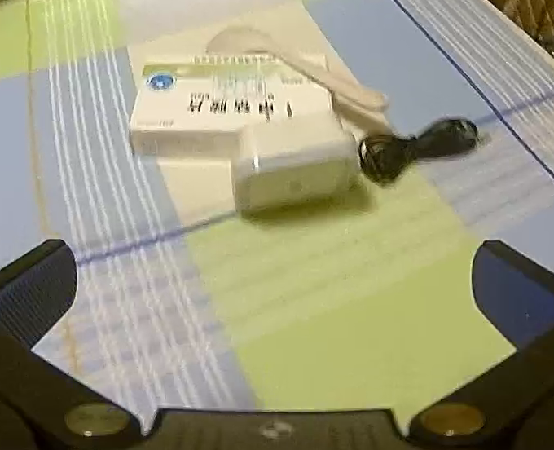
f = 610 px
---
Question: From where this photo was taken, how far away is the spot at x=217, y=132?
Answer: approximately 0.348 meters

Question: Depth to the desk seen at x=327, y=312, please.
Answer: approximately 0.306 meters

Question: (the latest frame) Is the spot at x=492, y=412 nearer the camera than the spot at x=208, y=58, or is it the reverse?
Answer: the spot at x=492, y=412

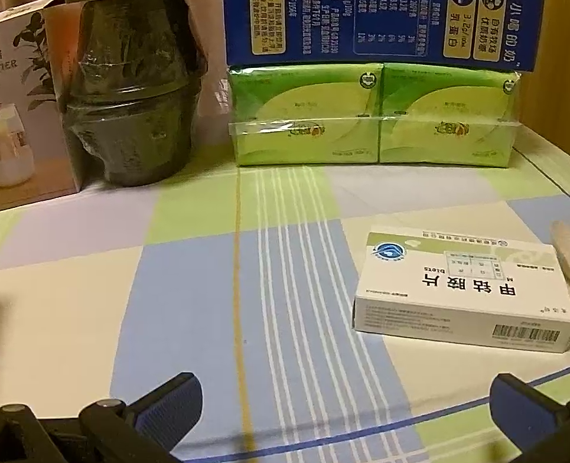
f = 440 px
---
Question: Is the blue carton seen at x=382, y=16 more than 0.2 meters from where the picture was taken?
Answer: yes

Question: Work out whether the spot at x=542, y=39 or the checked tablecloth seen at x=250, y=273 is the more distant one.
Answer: the spot at x=542, y=39

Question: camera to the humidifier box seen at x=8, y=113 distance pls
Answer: approximately 0.334 meters

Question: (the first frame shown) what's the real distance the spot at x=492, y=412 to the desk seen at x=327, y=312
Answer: approximately 0.240 meters

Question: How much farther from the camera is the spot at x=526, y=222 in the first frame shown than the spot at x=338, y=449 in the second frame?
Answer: 0.163 meters

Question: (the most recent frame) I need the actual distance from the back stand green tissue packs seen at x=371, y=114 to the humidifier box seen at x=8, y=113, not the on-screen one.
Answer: approximately 0.330 meters

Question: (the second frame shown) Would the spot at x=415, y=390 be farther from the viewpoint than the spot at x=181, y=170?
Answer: no

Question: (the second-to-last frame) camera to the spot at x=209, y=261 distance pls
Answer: approximately 0.324 meters

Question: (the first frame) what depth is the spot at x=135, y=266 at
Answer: approximately 0.320 meters

